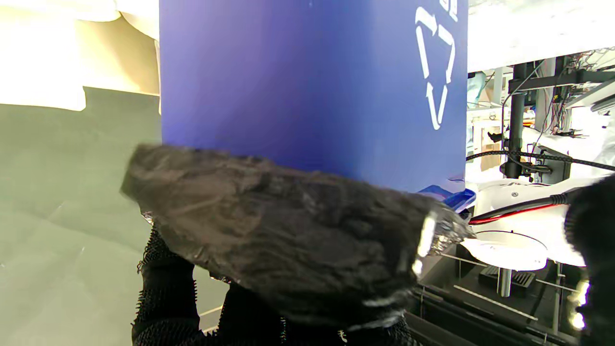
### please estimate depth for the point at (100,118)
~45.3 cm.

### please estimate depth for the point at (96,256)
~45.3 cm.

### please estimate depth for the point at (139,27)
~48.2 cm.

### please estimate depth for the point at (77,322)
~43.5 cm.

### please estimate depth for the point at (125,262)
~48.7 cm.

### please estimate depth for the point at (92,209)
~44.7 cm.

